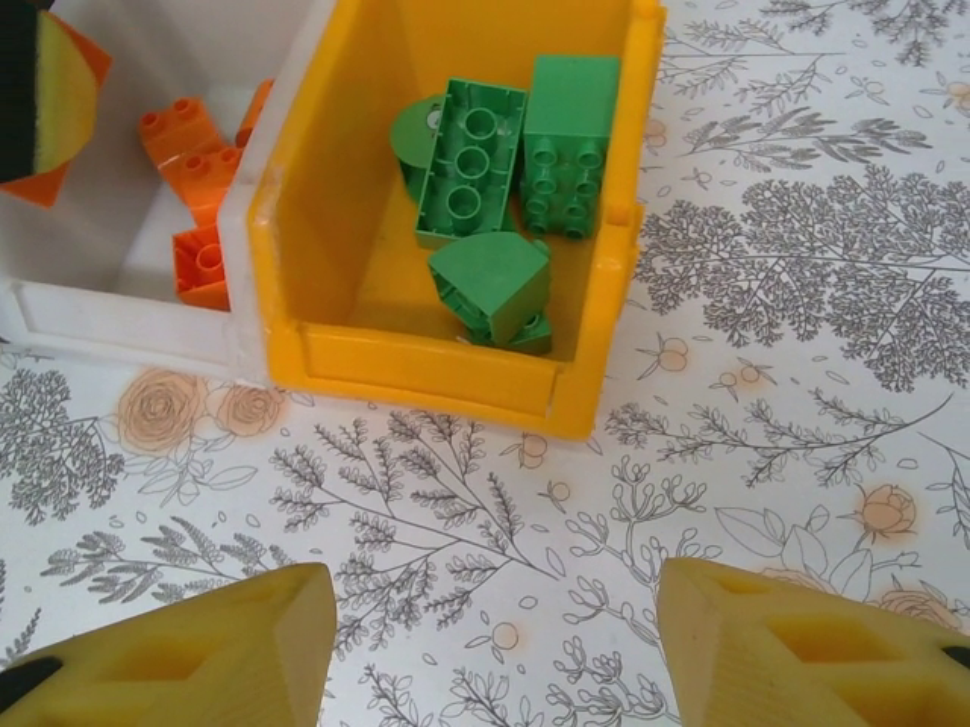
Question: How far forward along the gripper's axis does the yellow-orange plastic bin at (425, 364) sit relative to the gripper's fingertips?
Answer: 4.5 in

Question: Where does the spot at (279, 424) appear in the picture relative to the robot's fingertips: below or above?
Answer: Above

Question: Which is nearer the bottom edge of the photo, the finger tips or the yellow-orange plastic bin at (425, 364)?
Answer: The finger tips

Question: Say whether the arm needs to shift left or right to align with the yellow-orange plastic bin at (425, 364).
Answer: Left

